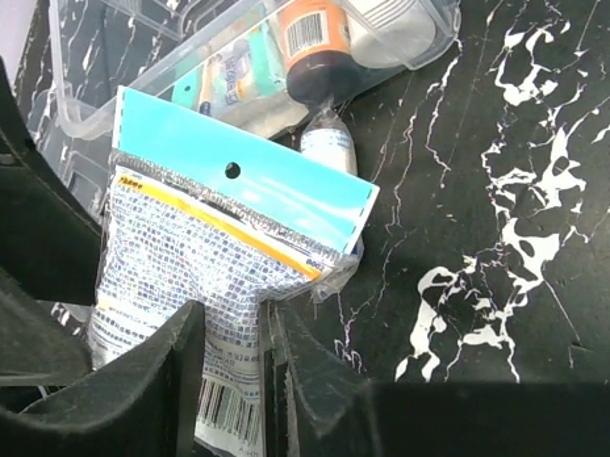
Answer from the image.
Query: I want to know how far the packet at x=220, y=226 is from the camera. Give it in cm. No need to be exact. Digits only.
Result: 14
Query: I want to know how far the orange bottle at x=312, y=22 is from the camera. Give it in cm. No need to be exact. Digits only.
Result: 31
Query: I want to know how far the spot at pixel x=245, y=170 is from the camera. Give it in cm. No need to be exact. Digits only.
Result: 14
